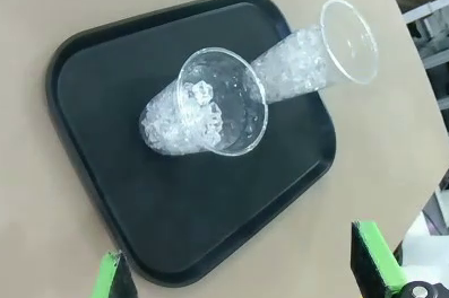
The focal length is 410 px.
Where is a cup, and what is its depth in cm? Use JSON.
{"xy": [212, 108], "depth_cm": 37.3}
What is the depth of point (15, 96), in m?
0.331
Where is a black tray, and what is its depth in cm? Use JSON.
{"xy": [179, 215], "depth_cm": 41.5}
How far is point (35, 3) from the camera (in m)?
0.352
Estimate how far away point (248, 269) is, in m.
0.460
